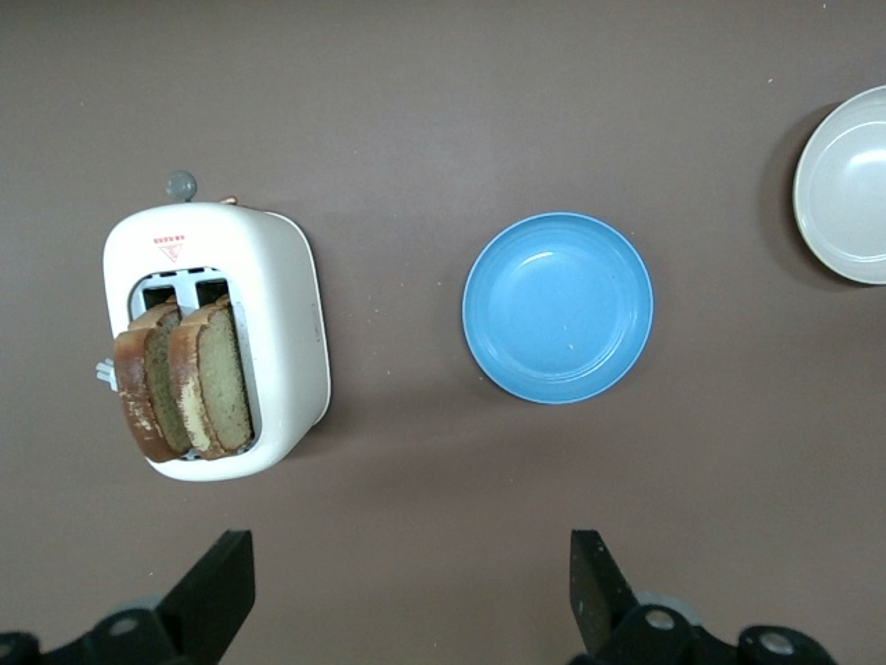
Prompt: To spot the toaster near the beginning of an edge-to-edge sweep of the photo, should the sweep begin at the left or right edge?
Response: left

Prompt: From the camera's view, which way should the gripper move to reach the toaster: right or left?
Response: left

